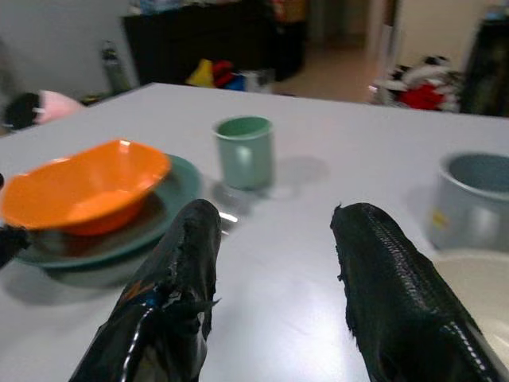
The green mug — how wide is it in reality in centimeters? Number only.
6.7
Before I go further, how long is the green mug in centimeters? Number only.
9.8
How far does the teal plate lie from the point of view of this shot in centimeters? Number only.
33.8
